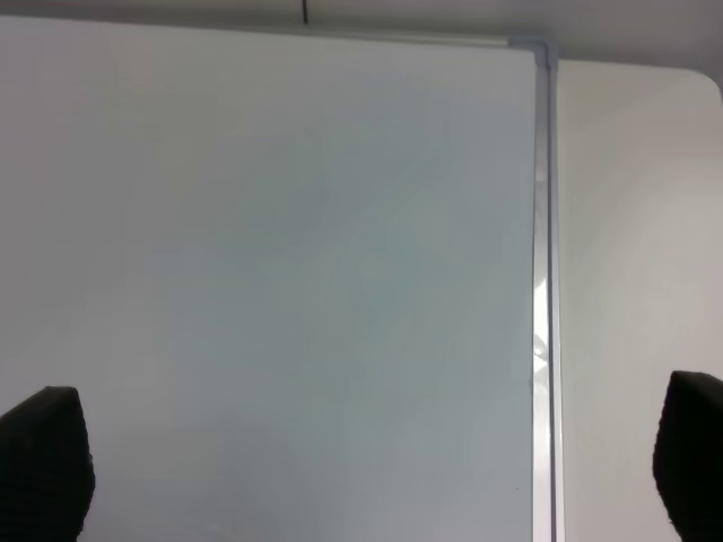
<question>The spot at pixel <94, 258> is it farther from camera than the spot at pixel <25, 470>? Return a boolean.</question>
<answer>true</answer>
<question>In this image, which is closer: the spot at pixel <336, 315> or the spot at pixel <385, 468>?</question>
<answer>the spot at pixel <385, 468></answer>
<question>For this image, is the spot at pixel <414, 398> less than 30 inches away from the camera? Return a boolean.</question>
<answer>true</answer>
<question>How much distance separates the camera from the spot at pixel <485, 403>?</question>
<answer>17 inches</answer>
